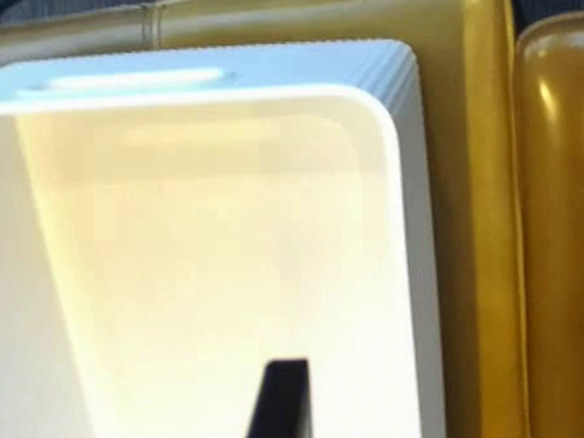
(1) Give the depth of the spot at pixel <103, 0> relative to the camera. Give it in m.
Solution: 1.363 m.
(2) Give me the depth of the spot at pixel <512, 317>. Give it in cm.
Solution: 60.7 cm.
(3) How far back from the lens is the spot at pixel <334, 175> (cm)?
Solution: 60.5 cm.
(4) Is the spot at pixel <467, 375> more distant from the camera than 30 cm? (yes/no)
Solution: Yes.
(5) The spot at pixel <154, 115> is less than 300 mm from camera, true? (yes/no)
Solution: No.
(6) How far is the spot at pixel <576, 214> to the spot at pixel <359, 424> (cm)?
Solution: 21.6 cm.
